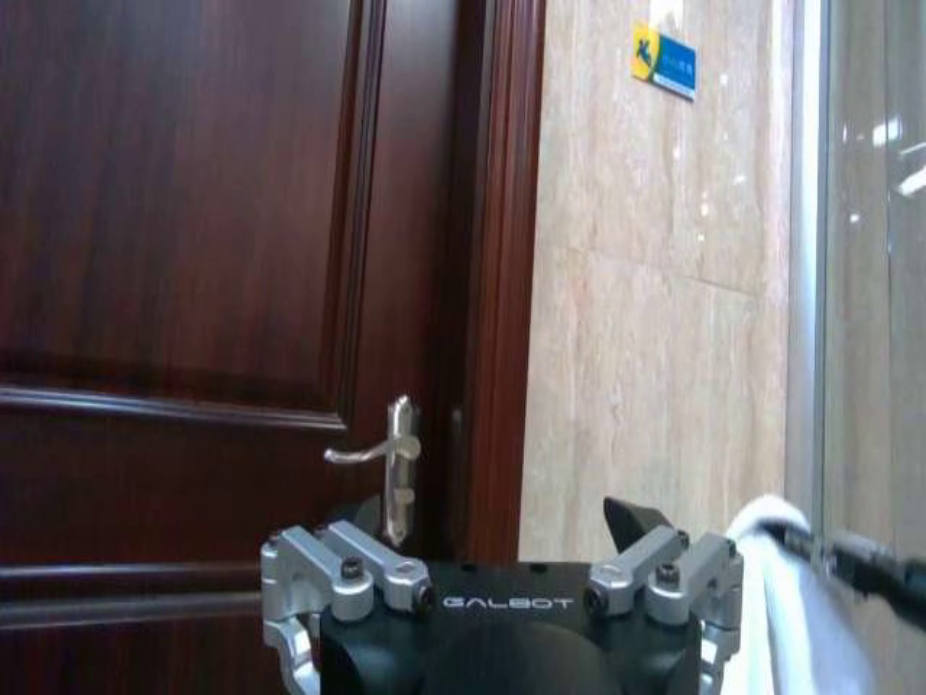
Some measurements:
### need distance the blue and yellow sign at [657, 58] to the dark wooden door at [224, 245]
Roughly 24.6 inches in a straight line.

